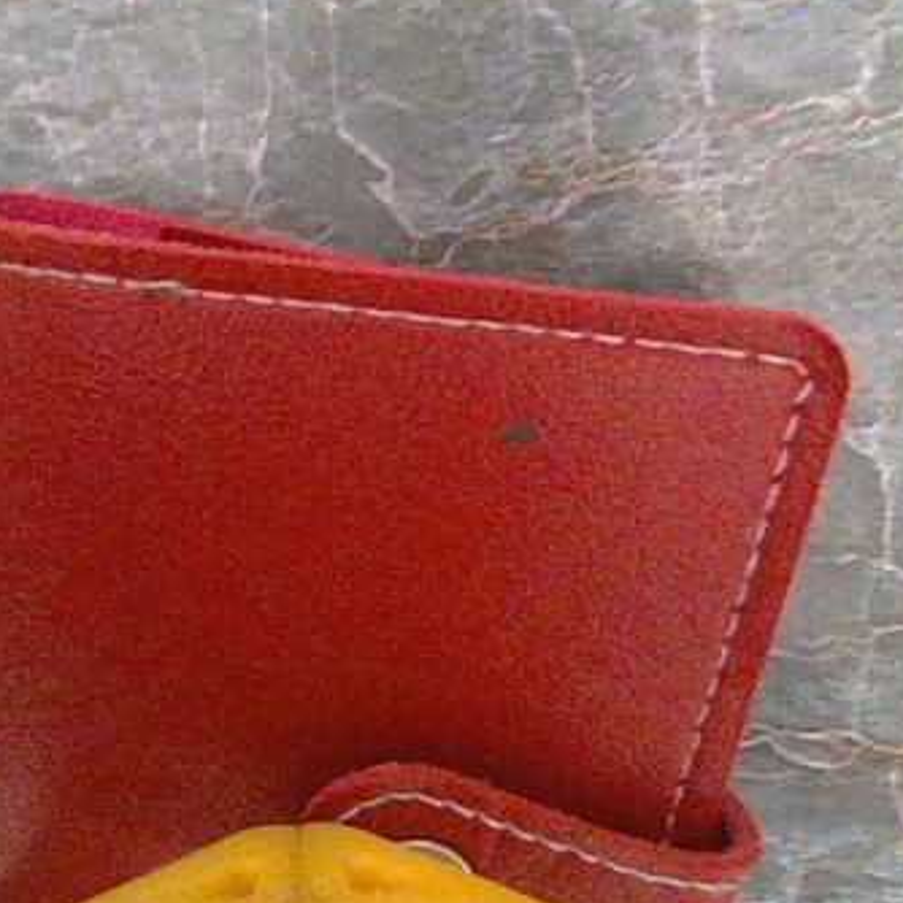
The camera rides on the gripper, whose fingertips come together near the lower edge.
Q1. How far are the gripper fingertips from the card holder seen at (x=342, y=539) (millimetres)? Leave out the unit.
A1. 30

